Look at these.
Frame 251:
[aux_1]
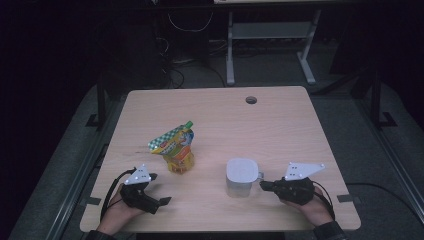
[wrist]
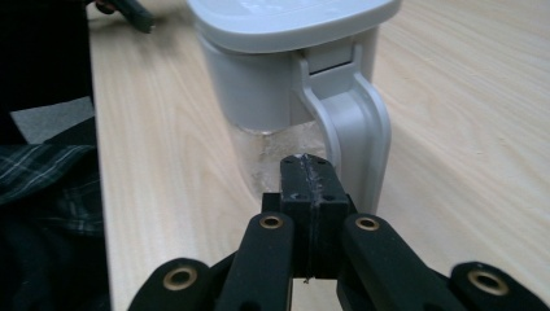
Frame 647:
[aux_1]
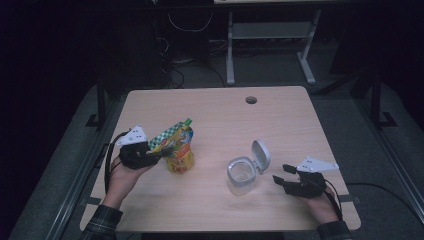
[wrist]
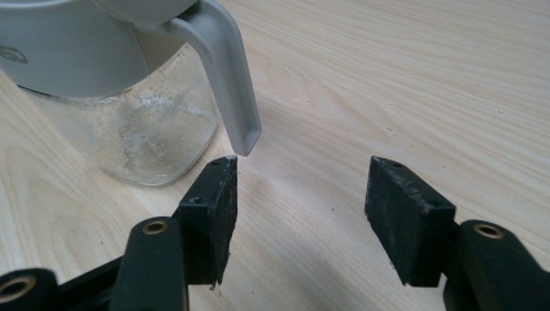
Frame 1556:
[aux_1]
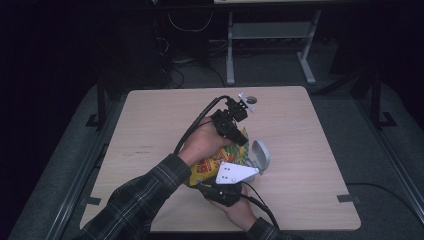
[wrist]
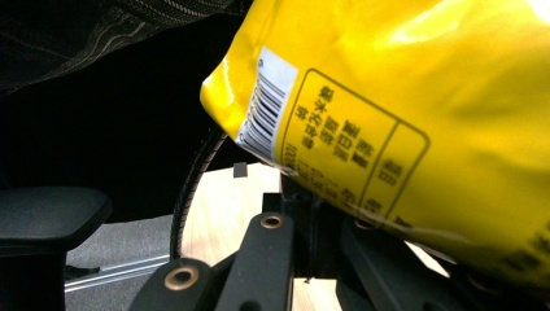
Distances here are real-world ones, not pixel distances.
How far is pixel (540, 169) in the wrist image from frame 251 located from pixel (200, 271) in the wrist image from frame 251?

Roughly 8.5 inches.

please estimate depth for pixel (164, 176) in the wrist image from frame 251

7.9 inches from the camera.

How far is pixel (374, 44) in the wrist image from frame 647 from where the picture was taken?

Its depth is about 10.0 inches.

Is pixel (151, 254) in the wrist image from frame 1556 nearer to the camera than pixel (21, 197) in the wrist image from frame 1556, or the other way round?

Pixel (21, 197) in the wrist image from frame 1556 is nearer.

